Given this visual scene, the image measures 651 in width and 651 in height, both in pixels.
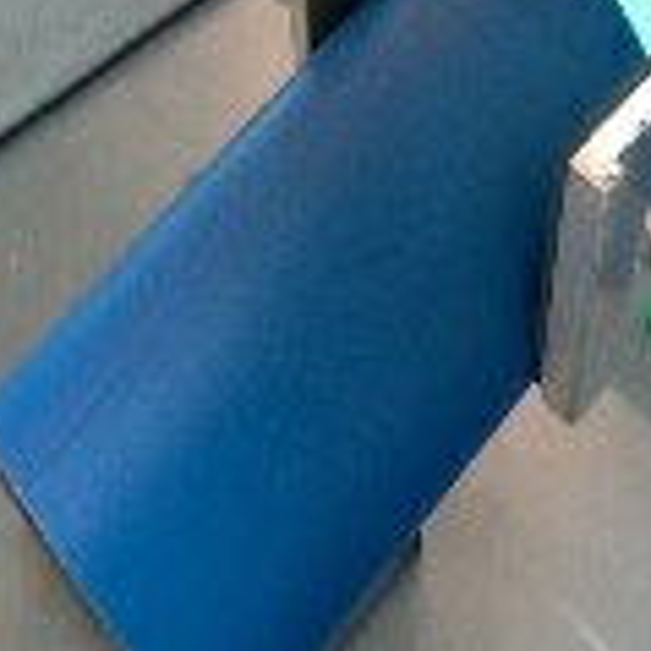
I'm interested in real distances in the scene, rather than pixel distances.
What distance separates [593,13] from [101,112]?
15.36 inches

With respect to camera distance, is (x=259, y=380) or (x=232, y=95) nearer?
(x=259, y=380)

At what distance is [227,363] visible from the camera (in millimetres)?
113

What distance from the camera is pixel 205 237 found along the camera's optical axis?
119 millimetres

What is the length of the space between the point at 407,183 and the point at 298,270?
1.8 centimetres

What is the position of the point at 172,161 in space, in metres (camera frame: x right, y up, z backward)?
(-0.078, 0.063, -0.457)

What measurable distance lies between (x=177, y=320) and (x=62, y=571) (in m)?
0.26

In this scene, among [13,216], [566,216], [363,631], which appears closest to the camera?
[566,216]

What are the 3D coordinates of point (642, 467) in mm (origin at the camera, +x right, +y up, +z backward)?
(130, -43, -335)

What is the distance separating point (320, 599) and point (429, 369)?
2.9 cm

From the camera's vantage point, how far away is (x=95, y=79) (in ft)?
1.63

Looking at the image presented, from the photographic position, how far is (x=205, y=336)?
11.4 centimetres

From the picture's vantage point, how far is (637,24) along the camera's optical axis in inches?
15.51

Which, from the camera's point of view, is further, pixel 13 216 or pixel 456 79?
pixel 13 216

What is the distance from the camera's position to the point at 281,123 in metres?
0.13

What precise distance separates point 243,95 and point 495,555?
0.807ft

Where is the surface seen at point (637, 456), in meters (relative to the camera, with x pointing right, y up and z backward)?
(0.128, -0.040, -0.338)

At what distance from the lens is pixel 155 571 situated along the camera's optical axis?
0.355ft

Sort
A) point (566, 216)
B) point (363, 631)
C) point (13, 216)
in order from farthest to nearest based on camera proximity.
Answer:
point (13, 216), point (363, 631), point (566, 216)

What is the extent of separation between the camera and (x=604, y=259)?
10.6 centimetres

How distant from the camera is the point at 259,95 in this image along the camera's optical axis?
1.561 ft

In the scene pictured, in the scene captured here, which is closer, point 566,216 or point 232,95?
point 566,216
